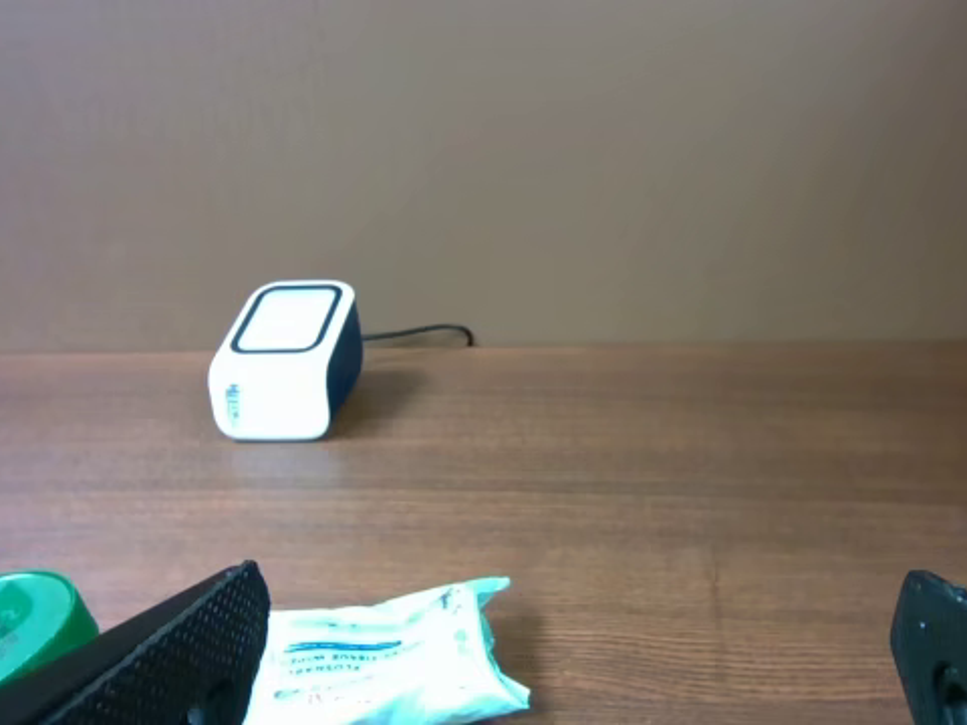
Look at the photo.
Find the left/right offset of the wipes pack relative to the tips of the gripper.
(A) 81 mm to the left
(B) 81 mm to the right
A

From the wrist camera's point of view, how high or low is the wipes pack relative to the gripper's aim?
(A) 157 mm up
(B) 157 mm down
B

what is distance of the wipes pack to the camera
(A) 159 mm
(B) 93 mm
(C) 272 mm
C

